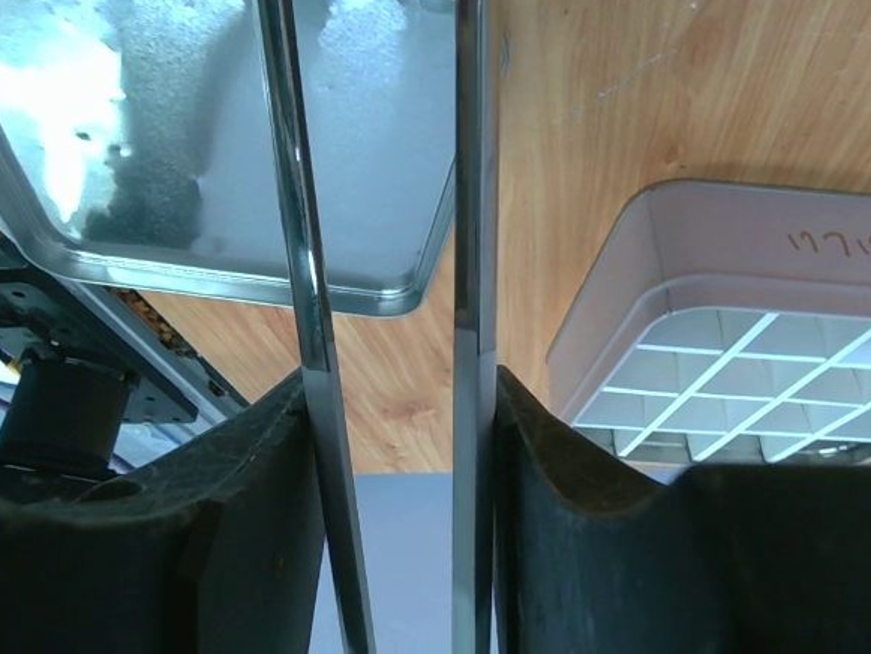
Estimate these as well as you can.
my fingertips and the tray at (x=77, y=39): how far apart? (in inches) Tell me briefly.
The tray at (x=77, y=39) is located 6.2 in from the end effector's fingertips.
